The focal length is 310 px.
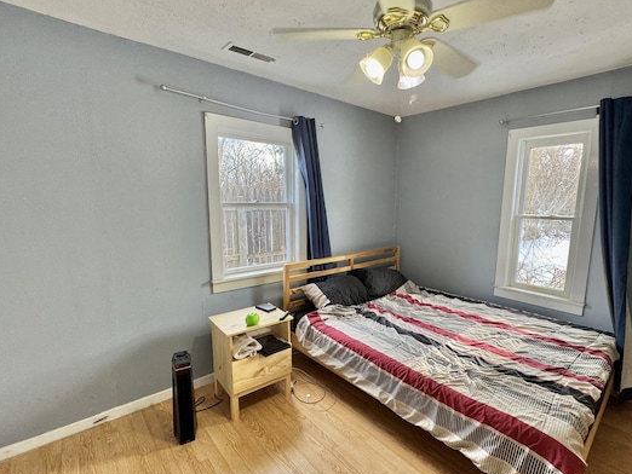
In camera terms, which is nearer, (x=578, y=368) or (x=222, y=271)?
(x=578, y=368)

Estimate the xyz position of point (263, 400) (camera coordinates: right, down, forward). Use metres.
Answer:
(-0.38, 1.22, 2.27)

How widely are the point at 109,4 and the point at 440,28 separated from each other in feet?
5.47

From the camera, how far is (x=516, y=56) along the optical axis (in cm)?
202

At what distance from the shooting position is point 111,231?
2.09 metres

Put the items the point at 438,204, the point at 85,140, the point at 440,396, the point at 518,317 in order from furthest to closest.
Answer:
the point at 438,204
the point at 518,317
the point at 85,140
the point at 440,396

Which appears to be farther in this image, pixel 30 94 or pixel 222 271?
pixel 222 271

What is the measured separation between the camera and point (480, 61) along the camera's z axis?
211 cm

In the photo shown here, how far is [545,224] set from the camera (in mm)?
2531

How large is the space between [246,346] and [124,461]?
0.87 metres

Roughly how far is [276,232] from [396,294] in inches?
53.6

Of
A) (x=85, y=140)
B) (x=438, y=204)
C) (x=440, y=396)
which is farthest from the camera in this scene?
(x=438, y=204)

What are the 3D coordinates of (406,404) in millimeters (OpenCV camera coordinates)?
(546, 1002, 1739)

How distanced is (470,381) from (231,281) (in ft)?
6.13

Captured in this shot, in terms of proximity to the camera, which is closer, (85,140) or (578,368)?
(578,368)

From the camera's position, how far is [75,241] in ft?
6.53

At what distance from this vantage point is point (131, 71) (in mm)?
2110

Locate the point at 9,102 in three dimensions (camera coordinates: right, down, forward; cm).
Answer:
(-159, -70, 180)

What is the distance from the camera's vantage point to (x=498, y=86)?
2547 mm

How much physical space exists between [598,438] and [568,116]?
237cm

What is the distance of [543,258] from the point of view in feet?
8.43

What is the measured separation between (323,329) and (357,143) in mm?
2022

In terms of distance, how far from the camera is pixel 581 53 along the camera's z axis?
1.92 meters
